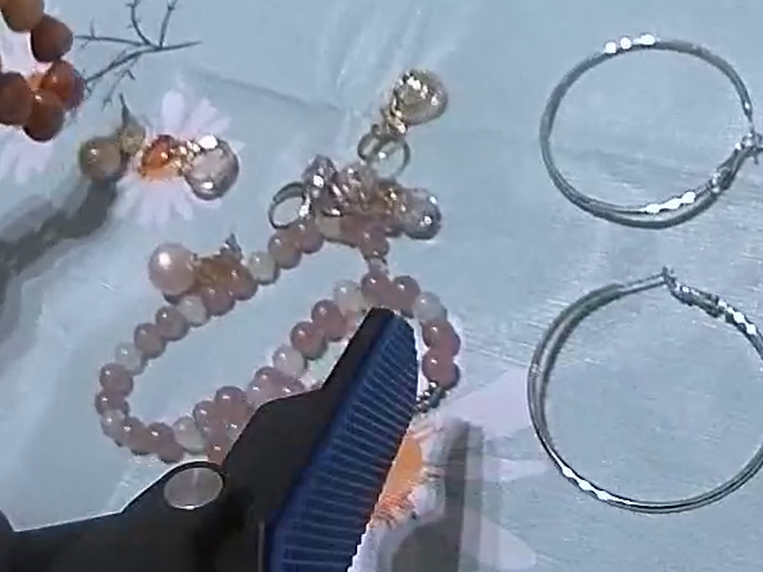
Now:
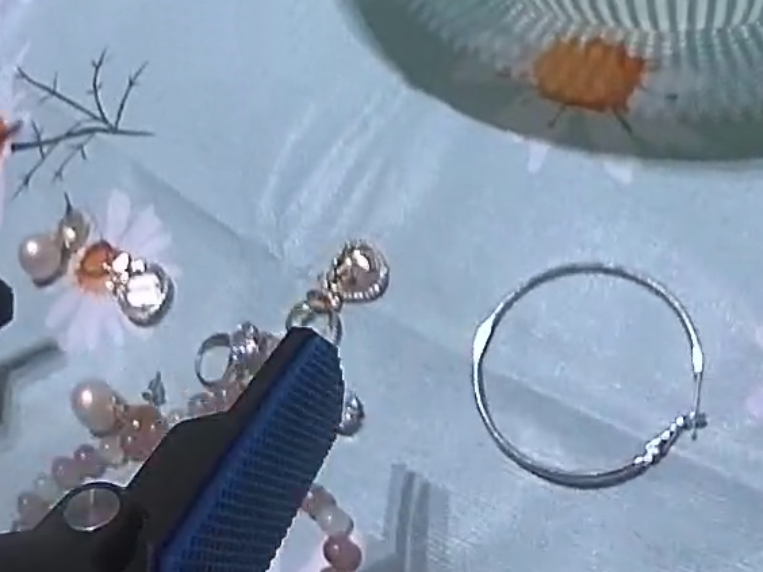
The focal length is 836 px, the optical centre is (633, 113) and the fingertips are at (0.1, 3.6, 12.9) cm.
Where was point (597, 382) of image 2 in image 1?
[657, 132]
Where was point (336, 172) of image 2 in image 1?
[383, 28]
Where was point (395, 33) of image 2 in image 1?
out of view
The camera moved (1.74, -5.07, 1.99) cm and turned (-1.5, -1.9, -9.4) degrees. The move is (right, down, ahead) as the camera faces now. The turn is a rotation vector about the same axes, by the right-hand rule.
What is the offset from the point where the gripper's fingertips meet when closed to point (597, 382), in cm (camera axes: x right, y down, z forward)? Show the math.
Same point in image 1: (657, 132)
Lens distortion: small
Without the rotation = (657, 132) rotated by (1.5, 1.9, 9.4) degrees = (683, 116)
Shift in y = 116 − 382 = -266 px
Pixels from centre = 116 − 113 = 3 px
Depth = (focal length × move down − pixels from centre × move ahead) / shift = (836 × (-5.07) − 3 × 1.99) / (-266) = (-4238.52 − 5.97) / (-266) = -4244.49 / (-266) = 16.0 cm
Right of the camera ≈ -0.7 cm
Down from the camera ≈ 5.3 cm
Offset = (right, down, depth) − fingertips = (-0.7, 5.3, 16.0) − (0.1, 3.6, 12.9) = (-0.8, 1.7, 3.1) cm
Is that point where the fingertips would close? no
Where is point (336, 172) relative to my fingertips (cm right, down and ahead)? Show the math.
Same point in image 1: (383, 28)
Lens distortion: small
Without the rotation = (383, 28) rotated by (1.5, 1.9, 9.4) degrees = (431, -30)
Shift in y = -30 − 172 = -202 px
Pixels from centre = -30 − 113 = -143 px
Depth = (focal length × move down − pixels from centre × move ahead) / shift = (836 × (-5.07) − (-143) × 1.99) / (-202) = (-4238.52 − (-284.57)) / (-202) = -3953.95 / (-202) = 19.6 cm
Right of the camera ≈ -7.3 cm
Down from the camera ≈ 1.5 cm
Offset = (right, down, depth) − fingertips = (-7.3, 1.5, 19.6) − (0.1, 3.6, 12.9) = (-7.4, -2.1, 6.7) cm
Is that point where the fingertips would close? no
